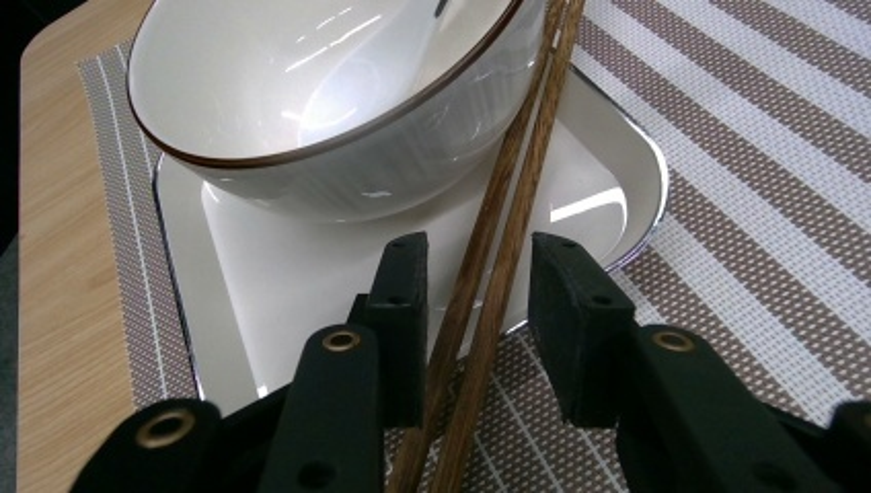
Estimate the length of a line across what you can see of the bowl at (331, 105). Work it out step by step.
Physical size ≈ 9.6 cm
Edges: (134, 110), (514, 110)
Apparent size = 514 - 134 = 380 px
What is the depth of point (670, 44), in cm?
16.0
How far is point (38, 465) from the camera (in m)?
0.16
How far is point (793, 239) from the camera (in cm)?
12.3
